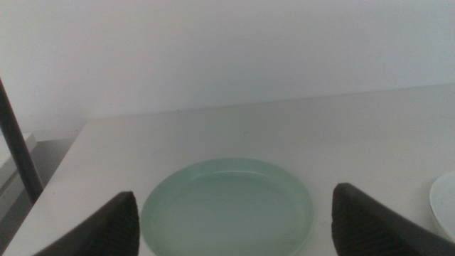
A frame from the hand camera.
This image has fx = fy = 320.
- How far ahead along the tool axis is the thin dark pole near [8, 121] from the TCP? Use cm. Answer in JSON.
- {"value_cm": 27.1}
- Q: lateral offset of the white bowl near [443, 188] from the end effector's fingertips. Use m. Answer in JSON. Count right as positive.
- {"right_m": 0.250}
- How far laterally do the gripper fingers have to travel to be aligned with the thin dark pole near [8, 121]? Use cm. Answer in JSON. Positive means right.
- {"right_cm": -26.9}
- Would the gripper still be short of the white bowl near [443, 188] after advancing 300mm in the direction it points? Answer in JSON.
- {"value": false}
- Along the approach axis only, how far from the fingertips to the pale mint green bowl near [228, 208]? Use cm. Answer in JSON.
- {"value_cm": 21.3}
